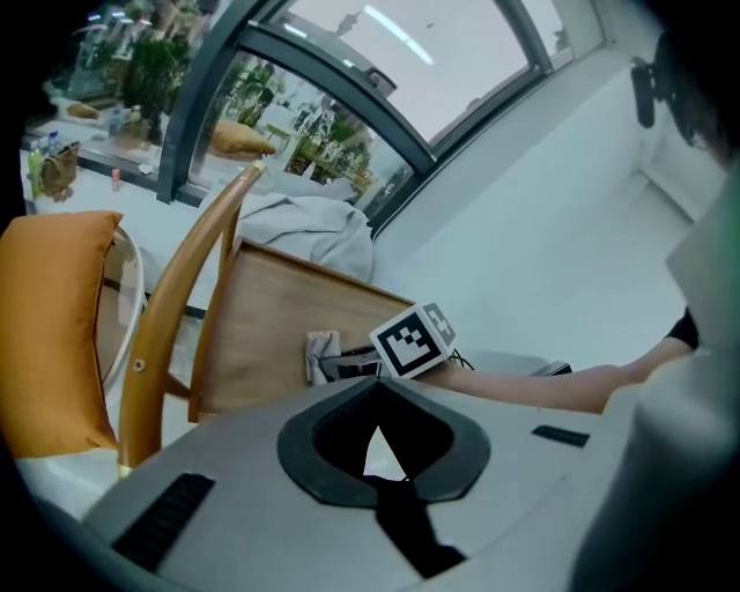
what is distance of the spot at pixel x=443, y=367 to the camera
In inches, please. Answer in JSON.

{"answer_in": 6.8}

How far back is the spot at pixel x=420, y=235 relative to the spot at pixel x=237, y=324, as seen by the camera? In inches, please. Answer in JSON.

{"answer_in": 16.4}

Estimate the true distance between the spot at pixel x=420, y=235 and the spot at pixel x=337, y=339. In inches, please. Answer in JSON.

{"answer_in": 20.3}

